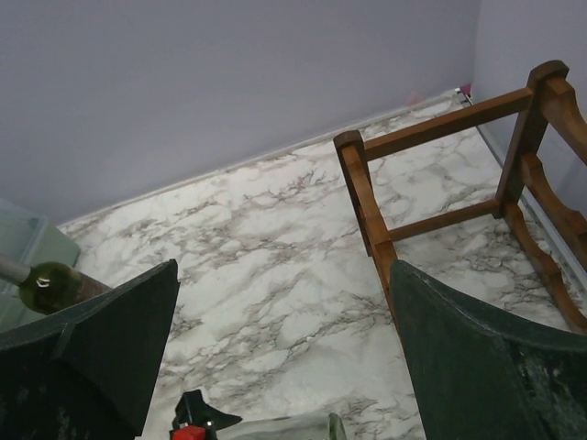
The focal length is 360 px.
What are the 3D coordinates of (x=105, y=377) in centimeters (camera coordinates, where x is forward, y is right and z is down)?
(9.4, -5.0, 4.1)

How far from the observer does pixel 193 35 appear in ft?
1.855

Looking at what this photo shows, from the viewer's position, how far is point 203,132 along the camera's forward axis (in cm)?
72.2

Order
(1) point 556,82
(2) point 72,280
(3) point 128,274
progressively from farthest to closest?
(3) point 128,274, (2) point 72,280, (1) point 556,82

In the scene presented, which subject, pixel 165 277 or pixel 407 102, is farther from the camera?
pixel 407 102

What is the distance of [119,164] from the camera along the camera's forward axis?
75.7 cm

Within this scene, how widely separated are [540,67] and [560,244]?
283 mm

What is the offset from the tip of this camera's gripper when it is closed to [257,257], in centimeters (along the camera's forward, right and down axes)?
(50.4, -6.5, 4.3)

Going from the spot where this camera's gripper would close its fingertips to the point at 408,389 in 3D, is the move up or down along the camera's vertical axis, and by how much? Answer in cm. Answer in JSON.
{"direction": "down", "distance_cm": 20.3}

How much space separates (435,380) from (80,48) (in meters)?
0.669

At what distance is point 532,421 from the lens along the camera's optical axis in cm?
6.2

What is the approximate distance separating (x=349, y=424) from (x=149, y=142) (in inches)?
24.33

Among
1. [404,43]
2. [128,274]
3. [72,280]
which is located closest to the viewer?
[72,280]

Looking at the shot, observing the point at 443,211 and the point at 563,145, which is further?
the point at 443,211

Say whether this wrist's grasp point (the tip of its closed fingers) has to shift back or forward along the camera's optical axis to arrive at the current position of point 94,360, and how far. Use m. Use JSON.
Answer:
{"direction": "back", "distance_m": 0.061}

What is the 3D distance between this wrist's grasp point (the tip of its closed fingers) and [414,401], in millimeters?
417

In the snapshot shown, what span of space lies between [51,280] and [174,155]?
35.6 centimetres

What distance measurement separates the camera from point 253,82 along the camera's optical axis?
0.651 meters

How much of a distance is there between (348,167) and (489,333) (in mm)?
302

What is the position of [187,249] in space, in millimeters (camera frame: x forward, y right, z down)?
(710, -215, 54)

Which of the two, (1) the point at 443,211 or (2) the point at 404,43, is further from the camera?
(2) the point at 404,43

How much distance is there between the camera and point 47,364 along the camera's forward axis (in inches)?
2.84

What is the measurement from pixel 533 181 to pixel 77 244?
853mm

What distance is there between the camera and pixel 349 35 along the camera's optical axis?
1.984ft

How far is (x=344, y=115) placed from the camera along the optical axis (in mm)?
742

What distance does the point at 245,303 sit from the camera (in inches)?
24.13

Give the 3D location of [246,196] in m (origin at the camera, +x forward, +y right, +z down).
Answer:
(0.738, -0.102, -0.053)
